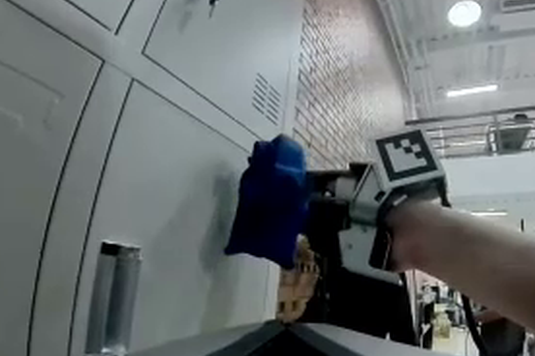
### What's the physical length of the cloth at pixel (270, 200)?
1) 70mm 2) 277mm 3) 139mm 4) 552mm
3) 139mm

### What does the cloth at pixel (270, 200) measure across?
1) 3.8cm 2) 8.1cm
2) 8.1cm

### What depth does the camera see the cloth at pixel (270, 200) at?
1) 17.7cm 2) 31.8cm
2) 31.8cm

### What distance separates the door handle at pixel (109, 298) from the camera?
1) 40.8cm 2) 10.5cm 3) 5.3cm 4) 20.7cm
4) 20.7cm

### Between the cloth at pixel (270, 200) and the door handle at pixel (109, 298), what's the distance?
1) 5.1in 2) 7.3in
2) 7.3in

